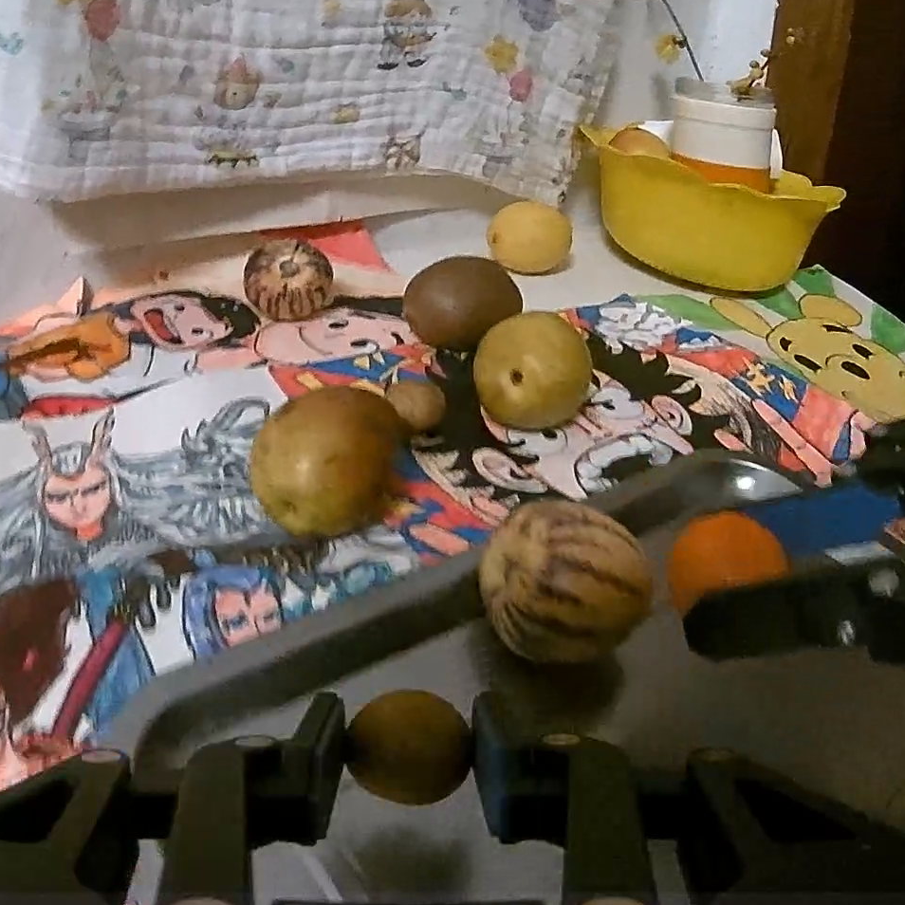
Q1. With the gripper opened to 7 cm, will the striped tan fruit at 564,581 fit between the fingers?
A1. Yes.

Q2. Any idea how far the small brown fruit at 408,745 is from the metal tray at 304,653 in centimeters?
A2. Roughly 8.0 cm.

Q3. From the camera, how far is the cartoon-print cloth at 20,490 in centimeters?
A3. Roughly 26.3 cm.

